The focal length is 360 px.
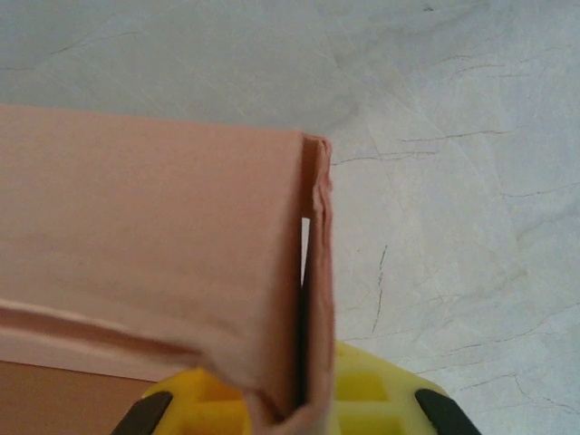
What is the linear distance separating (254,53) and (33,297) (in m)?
0.116

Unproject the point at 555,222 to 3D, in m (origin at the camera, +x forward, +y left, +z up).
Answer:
(0.201, -0.154, -0.002)

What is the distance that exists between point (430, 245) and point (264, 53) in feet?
0.398

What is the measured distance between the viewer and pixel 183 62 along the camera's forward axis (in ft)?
0.450

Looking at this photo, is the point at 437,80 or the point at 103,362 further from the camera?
the point at 437,80

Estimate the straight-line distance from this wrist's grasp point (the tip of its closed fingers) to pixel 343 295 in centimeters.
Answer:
8.5

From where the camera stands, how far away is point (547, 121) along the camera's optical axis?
0.186 m

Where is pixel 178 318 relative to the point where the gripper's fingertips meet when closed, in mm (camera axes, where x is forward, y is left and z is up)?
(11, 33, 6)

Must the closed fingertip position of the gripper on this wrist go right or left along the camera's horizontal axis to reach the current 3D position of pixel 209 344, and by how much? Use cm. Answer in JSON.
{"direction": "left", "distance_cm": 2.3}

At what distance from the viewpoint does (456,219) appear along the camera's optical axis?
18.3cm

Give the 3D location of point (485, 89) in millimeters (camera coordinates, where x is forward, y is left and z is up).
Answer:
(173, -98, 64)

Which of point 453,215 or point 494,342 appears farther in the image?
point 494,342

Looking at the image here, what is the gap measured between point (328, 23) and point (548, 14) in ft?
0.382

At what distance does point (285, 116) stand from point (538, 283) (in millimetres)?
177

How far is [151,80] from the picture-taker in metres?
0.136

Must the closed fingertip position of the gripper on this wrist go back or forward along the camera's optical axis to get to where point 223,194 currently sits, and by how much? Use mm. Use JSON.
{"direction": "forward", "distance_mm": 38}

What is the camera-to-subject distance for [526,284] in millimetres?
203

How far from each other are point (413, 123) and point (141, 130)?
0.394ft

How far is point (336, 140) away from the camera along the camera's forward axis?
15.9 cm

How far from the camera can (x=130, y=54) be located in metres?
0.132

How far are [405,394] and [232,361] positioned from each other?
3.5cm

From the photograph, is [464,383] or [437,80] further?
[464,383]

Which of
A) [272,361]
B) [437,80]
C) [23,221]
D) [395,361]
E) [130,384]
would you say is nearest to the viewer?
[272,361]

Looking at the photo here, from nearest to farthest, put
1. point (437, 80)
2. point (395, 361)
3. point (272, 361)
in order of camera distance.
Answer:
point (272, 361), point (437, 80), point (395, 361)

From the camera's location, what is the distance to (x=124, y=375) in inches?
5.50

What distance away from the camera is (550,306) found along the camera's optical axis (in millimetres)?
211

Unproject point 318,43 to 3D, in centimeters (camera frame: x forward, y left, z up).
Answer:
(14.9, -1.4, 7.4)
